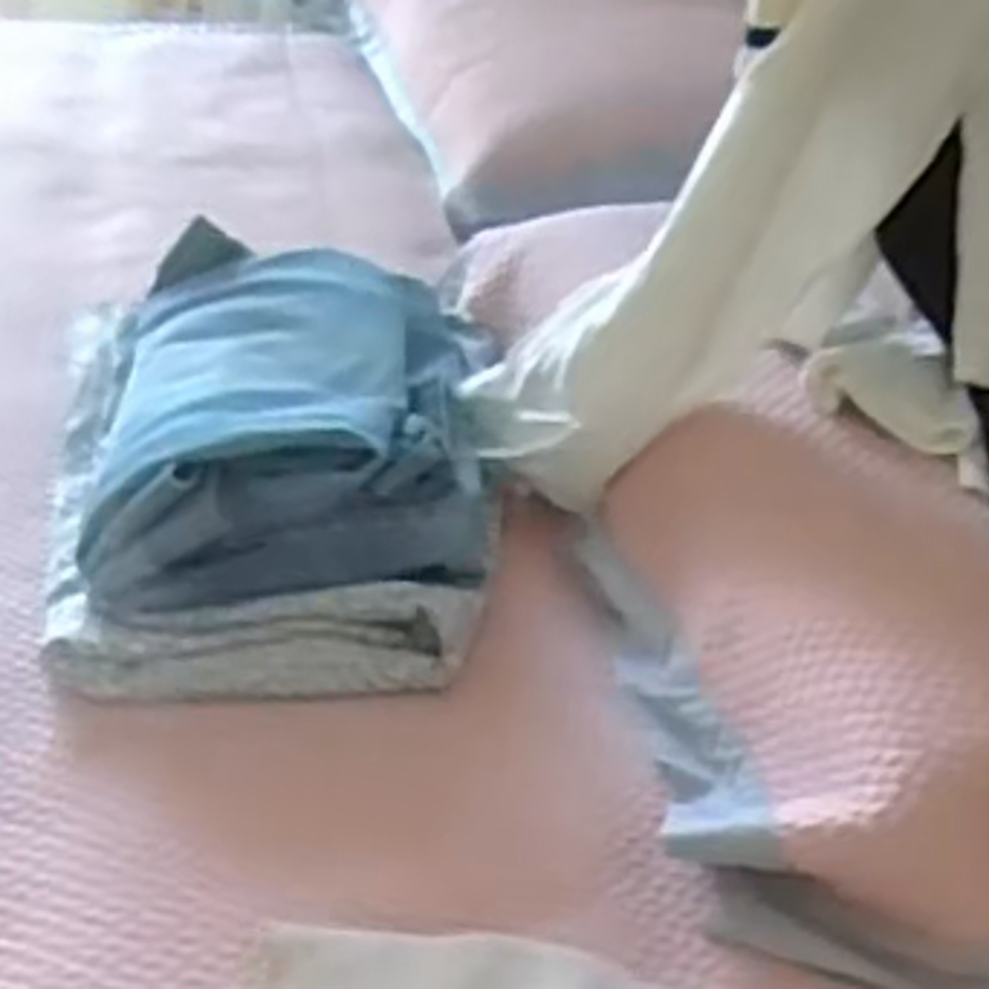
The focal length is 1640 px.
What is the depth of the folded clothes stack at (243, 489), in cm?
86.2
